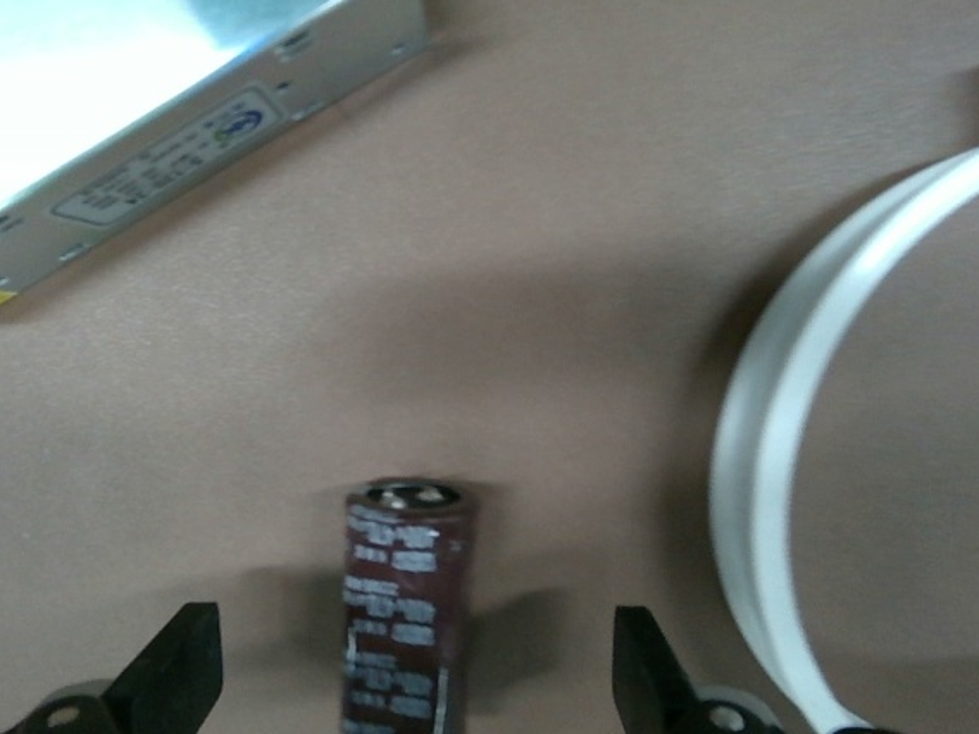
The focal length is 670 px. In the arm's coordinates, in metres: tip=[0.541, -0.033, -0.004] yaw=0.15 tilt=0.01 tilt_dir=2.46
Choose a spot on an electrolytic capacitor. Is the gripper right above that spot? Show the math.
Electrolytic capacitor: pixel (407, 634)
Going straight down, the gripper lands at: (416, 642)
Gap right in the image ≈ 0.000 m
Gap up in the image ≈ 0.013 m
Image right, in the arm's axes = (cos(yaw), sin(yaw)) = (cos(0.15), sin(0.15)) = (0.989, 0.149)
Image up, in the arm's axes = (-sin(yaw), cos(yaw)) = (-0.149, 0.989)
Move = gap right × image right + gap up × image up = 0.000 × (0.989, 0.149) + 0.013 × (-0.149, 0.989) = (-0.002, 0.013) m
Target = tip + move = (0.541, -0.033) + (-0.002, 0.013) = (0.539, -0.020) m
Length of the move = √((-0.002)² + 0.013²) = 0.013 m
Lined up (within 0.02 m)? 0.013 < 0.02, so yes
